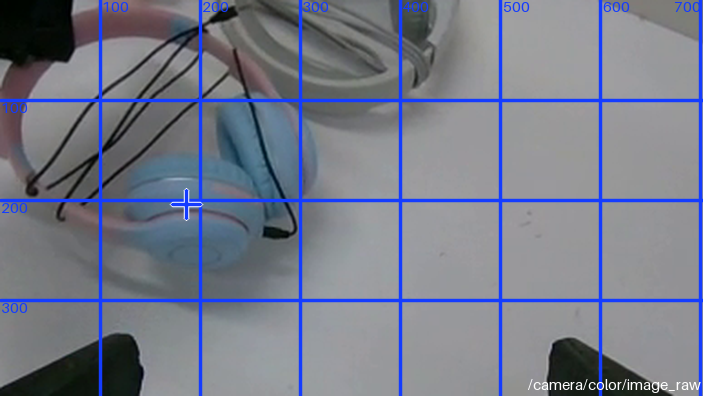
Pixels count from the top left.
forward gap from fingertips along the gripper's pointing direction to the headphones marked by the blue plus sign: 225 mm.
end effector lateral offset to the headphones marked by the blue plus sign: 107 mm to the left.
